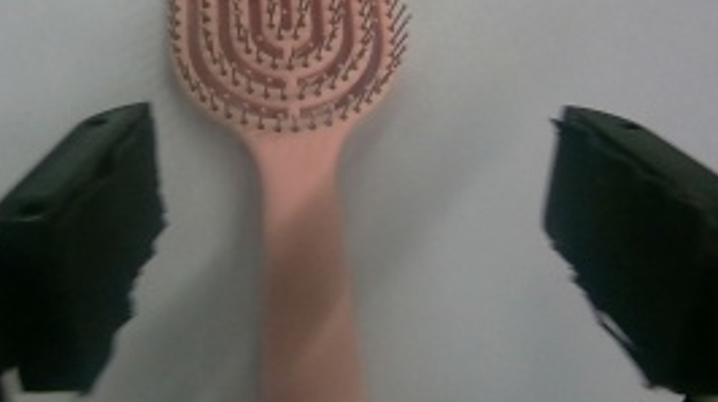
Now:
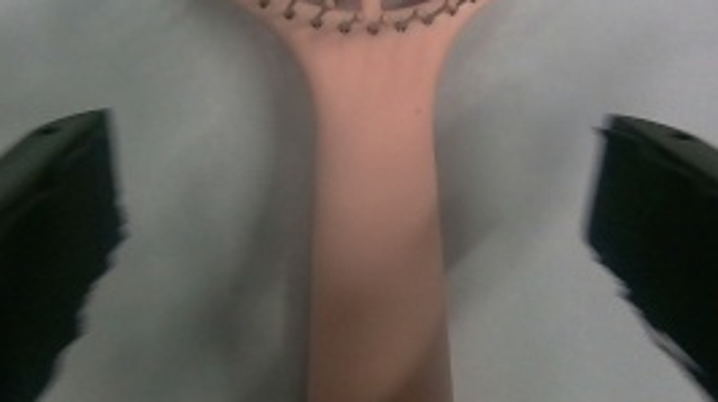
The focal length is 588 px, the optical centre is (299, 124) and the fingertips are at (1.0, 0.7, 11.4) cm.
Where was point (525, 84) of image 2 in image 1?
[405, 169]
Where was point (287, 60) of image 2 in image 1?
[243, 154]
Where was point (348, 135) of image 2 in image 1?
[282, 194]
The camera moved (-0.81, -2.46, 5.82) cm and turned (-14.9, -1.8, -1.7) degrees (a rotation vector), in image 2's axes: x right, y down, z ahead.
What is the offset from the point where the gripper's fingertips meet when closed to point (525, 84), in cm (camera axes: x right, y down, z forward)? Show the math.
Match in image 1: (405, 169)
Lens distortion: small
With the camera's turn undone = (405, 169) rotated by (14.9, 1.8, 1.7) degrees = (427, 18)
Parallax in x = 427 − 525 = -98 px
Pixels from centre = 427 − 299 = 128 px
Depth = (focal length × move right − pixels from centre × move ahead) ÷ parallax = (588 × (-0.81) − 128 × 5.82) ÷ (-98) = (-476.28 − 744.96) ÷ (-98) = -1221.24 ÷ (-98) = 12.5 cm
Right of the camera = (x − centre x) × depth ÷ focal length = (525 − 299) × 12.5 ÷ 588 = 4.8 cm
Down from the camera = (y − centre y) × depth ÷ focal length = (84 − 124) × 12.5 ÷ 588 = -0.9 cm
From the fingertips = (right, down, depth) − fingertips = (4.8, -0.9, 12.5) − (1.0, 0.7, 11.4) = (3.8, -1.6, 1.1) cm
Between the fingers? maybe
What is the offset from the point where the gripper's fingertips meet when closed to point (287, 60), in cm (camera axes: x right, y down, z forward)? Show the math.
Match in image 1: (243, 154)
Lens distortion: small
With the camera's turn undone = (243, 154) rotated by (14.9, 1.8, 1.7) degrees = (262, -2)
Parallax in y = -2 − 60 = -62 px
Pixels from centre = -2 − 124 = -126 px
Depth = (focal length × move down − pixels from centre × move ahead) ÷ parallax = (588 × (-2.46) − (-126) × 5.82) ÷ (-62) = (-1446.48 − (-733.32)) ÷ (-62) = -713.16 ÷ (-62) = 11.5 cm
Right of the camera = (x − centre x) × depth ÷ focal length = (287 − 299) × 11.5 ÷ 588 = -0.2 cm
Down from the camera = (y − centre y) × depth ÷ focal length = (60 − 124) × 11.5 ÷ 588 = -1.3 cm
From the fingertips = (right, down, depth) − fingertips = (-0.2, -1.3, 11.5) − (1.0, 0.7, 11.4) = (-1.2, -2.0, 0.1) cm
Between the fingers? no
